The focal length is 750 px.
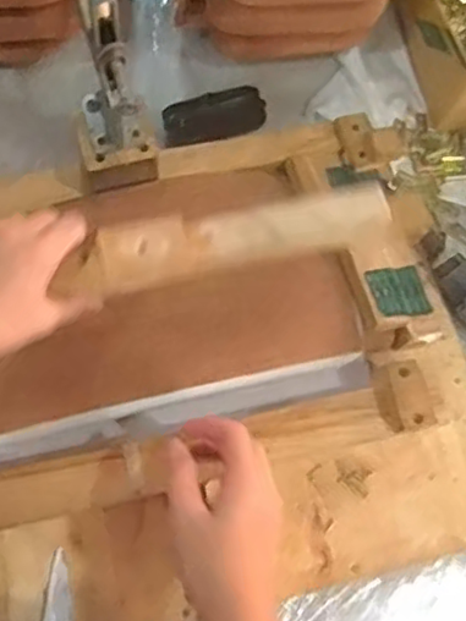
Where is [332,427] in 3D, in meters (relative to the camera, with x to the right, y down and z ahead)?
(0.088, 0.104, 0.706)

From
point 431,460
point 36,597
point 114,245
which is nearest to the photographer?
point 114,245

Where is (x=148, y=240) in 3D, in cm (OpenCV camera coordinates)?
(-6.7, -5.6, 59.1)

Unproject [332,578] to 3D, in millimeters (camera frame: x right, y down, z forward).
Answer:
(83, 229, 688)

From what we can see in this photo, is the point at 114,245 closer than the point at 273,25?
Yes

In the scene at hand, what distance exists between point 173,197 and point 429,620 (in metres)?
0.448

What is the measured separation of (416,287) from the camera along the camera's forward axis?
2.398ft

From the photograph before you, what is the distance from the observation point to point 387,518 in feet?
2.318

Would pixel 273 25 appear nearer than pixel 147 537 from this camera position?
No

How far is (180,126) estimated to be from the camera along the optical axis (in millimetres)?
831

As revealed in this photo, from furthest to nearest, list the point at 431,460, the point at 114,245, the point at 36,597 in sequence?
1. the point at 431,460
2. the point at 36,597
3. the point at 114,245

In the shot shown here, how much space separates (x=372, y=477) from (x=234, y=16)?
18.65 inches

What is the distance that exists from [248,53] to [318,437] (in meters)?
0.432

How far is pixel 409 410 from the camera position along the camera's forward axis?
26.87 inches

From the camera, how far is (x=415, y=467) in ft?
2.365

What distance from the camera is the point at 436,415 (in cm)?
69.3

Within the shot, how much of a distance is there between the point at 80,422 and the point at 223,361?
5.56 inches

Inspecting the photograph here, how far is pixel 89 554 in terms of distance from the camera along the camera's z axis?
66.4 centimetres

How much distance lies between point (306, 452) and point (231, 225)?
22.6cm

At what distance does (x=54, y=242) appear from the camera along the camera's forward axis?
55.7 centimetres

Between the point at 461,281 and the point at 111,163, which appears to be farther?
the point at 461,281

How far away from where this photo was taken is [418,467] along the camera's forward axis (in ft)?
2.367

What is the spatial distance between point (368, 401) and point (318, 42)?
1.292 ft
